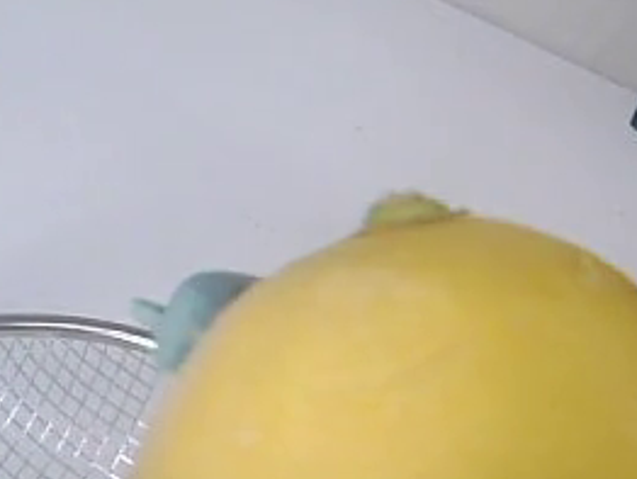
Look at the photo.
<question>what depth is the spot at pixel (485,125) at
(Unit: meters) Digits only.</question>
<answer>0.662</answer>
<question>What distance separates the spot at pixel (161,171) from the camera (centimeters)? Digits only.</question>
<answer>57.1</answer>
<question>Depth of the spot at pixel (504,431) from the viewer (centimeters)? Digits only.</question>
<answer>8.4</answer>
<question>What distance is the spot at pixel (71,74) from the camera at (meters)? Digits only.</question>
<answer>0.618</answer>
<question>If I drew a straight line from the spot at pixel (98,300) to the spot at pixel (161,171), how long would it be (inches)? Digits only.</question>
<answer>3.7</answer>
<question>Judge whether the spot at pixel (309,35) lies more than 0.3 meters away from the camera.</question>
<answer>yep</answer>
